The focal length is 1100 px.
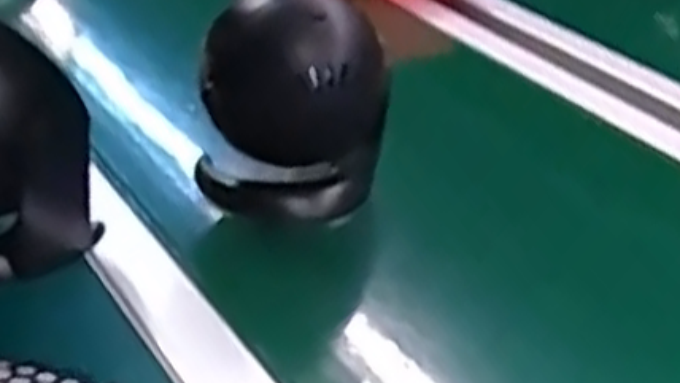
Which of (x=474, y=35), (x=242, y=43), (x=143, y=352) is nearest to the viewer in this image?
(x=143, y=352)

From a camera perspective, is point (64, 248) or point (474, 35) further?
point (474, 35)

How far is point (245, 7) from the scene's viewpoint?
0.67 meters

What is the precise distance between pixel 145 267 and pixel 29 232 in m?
0.09

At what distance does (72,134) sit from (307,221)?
0.17 metres

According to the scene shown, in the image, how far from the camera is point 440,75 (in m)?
1.07

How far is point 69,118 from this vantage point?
59.5 centimetres

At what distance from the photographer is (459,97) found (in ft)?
3.46

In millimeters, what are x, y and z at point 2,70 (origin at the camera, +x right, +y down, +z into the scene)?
(-170, -61, 564)

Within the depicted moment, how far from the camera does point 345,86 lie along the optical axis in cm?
66.8

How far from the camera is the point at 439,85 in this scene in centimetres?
105.7

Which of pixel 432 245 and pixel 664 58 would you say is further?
pixel 664 58

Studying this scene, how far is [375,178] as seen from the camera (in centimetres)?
74.9

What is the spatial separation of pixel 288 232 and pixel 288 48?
121 mm

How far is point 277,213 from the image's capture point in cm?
70.3

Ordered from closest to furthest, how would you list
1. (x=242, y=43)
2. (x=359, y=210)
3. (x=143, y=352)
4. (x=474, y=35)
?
(x=143, y=352)
(x=242, y=43)
(x=359, y=210)
(x=474, y=35)

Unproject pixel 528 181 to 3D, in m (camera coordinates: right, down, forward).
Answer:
(0.177, -0.009, 1.033)

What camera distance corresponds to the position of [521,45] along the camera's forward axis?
1152 millimetres

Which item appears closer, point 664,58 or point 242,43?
point 242,43

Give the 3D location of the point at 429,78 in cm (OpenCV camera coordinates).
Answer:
(8.6, -10.9, 105.8)

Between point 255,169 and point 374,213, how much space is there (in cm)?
8.4

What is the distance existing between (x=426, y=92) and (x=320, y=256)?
34.8 cm

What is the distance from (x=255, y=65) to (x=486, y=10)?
0.53 meters
